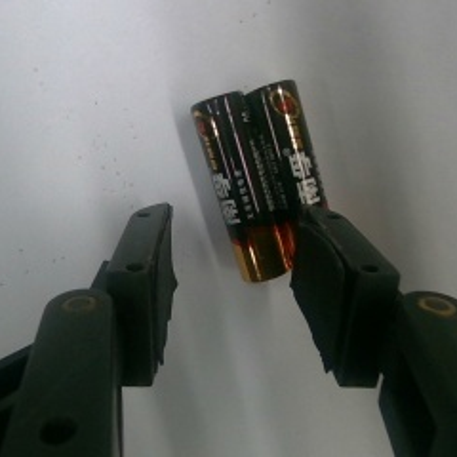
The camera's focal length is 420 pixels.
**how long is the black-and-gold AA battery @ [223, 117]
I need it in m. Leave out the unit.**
0.048

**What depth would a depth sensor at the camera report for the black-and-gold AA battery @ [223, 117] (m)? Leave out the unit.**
0.103

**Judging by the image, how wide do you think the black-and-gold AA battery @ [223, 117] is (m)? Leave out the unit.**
0.014

